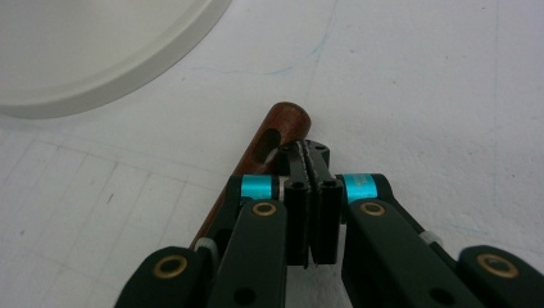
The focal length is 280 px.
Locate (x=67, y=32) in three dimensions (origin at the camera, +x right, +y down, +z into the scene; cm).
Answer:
(-11.9, -7.1, 16.1)

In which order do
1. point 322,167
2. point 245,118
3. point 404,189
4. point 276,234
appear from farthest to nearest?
point 245,118 > point 404,189 > point 322,167 > point 276,234

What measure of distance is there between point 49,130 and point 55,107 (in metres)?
0.014

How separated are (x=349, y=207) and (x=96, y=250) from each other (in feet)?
0.352

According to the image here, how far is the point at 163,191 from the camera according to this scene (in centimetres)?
12.1

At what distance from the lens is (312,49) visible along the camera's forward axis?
5.35 inches

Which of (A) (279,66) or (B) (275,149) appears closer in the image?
(B) (275,149)

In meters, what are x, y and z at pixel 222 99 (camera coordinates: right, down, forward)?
(-0.024, -0.027, 0.135)

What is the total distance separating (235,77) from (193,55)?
0.102 feet

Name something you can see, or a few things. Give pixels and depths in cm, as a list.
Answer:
- handle (286,121): 9.2 cm

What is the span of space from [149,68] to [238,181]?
0.094 metres

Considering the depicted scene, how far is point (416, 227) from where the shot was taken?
0.228ft

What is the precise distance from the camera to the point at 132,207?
0.121 m

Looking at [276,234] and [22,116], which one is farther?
[22,116]

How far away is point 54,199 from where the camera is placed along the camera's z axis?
0.130 m

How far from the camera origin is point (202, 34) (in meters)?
0.151

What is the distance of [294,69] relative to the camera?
0.437ft

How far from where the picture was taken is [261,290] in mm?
46
